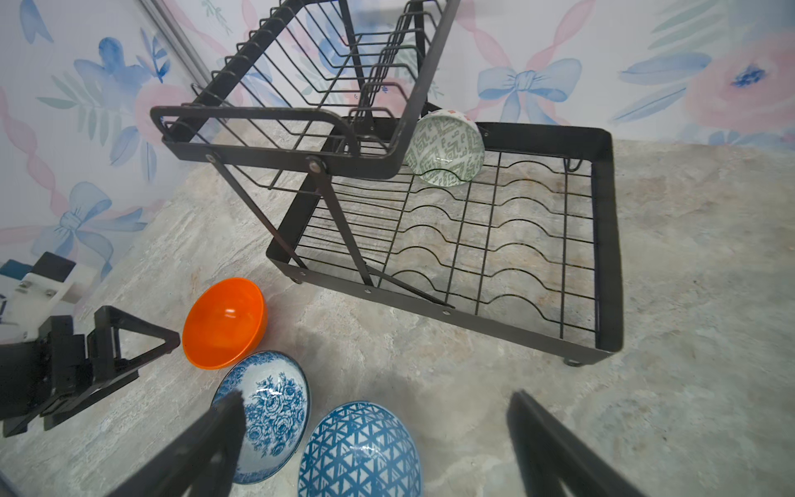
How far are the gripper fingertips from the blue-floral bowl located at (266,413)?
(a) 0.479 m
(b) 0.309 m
(b)
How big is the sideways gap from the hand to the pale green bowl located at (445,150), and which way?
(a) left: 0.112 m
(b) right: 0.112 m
(b)
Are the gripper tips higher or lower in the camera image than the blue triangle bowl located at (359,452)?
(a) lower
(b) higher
(b)
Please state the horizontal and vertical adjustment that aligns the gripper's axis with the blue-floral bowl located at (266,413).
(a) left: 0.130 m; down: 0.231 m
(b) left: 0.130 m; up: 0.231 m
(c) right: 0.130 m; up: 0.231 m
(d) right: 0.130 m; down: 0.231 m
(a)
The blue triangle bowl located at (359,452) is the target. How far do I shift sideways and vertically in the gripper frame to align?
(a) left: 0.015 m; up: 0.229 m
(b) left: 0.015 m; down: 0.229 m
(b)
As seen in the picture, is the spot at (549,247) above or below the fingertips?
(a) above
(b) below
(a)
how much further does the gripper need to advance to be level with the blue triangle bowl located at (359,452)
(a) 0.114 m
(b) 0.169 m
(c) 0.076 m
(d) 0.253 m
(a)
